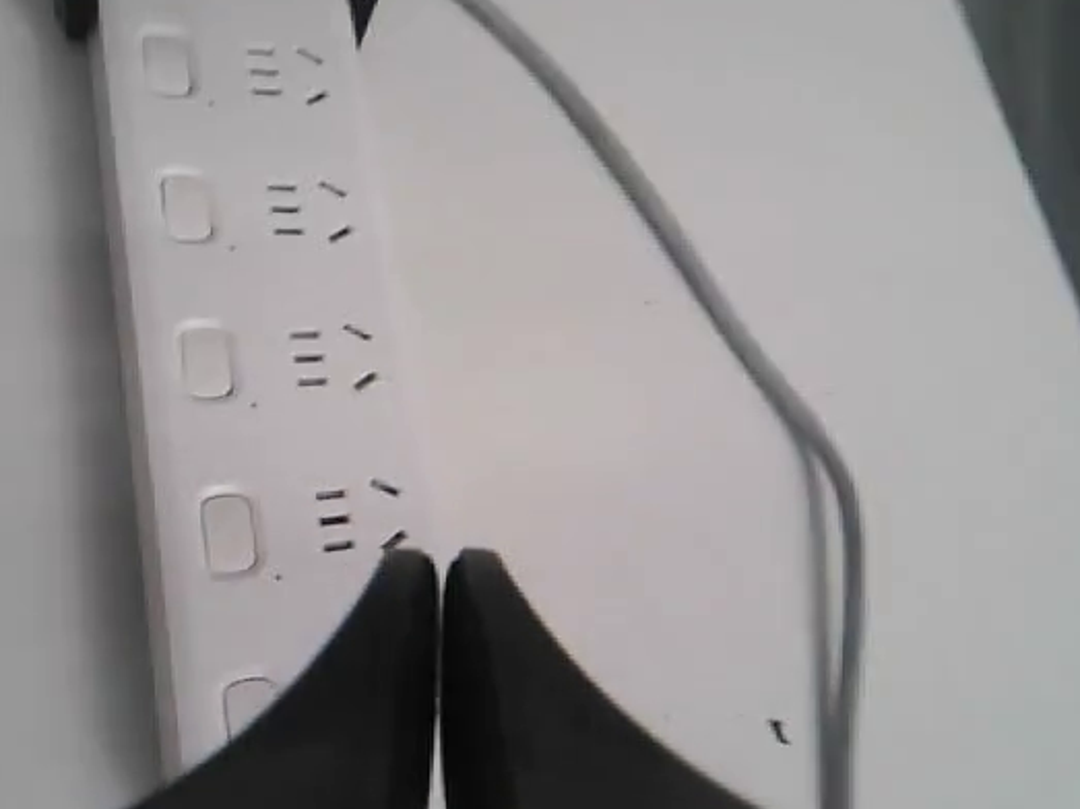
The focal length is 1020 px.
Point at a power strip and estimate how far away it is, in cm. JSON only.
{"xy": [271, 434], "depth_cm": 24.5}
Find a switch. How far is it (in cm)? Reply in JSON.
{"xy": [226, 514], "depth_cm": 23.5}
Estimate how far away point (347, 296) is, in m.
0.265
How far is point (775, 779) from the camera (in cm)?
30.1
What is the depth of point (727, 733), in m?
0.300
